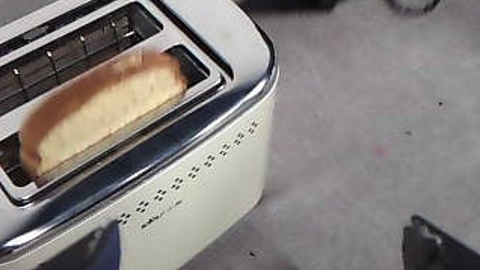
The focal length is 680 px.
The bread lies, in relation to the toaster, on the left side of it in the image.
the on-screen vertical direction for getting the bread to the toaster is down
